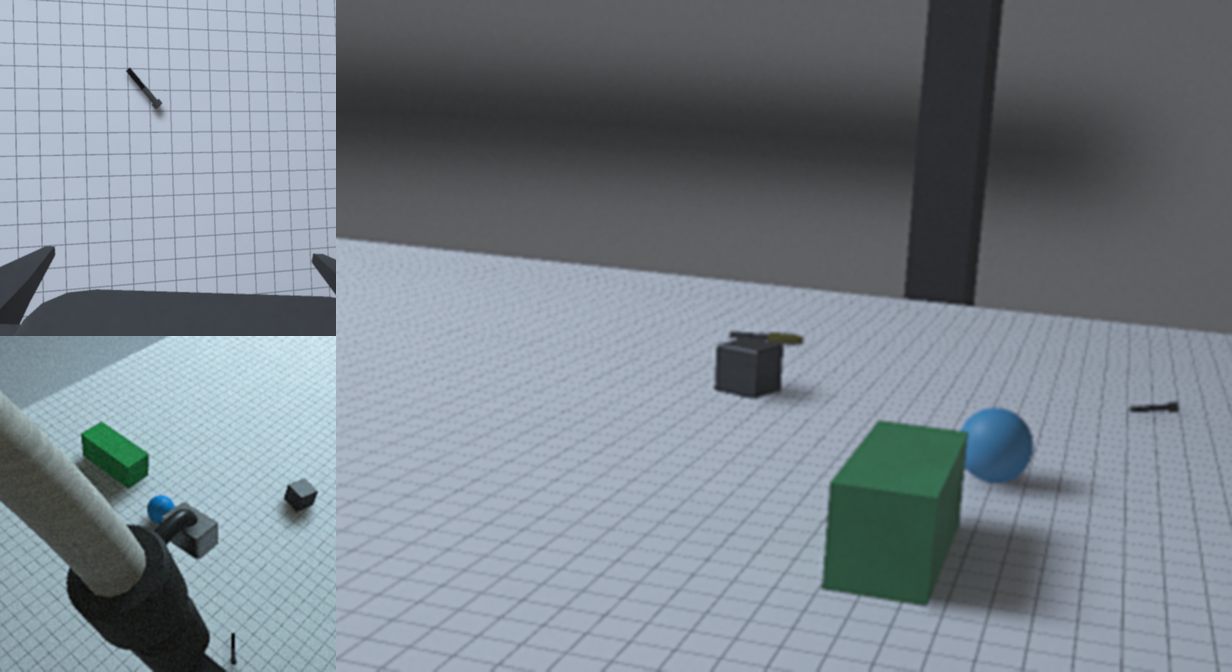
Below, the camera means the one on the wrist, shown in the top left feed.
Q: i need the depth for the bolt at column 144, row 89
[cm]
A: I'd estimate 22.8 cm.
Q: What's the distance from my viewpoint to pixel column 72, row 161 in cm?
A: Roughly 22.2 cm from the viewpoint.
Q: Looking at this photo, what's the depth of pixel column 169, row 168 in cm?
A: Somewhere near 23.7 cm.
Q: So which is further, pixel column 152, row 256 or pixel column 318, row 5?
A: Pixel column 318, row 5 is farther.
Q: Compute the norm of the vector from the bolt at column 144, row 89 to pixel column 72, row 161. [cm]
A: Best guess: 7.8 cm.
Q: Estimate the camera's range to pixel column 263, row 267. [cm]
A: The depth is 25.1 cm.
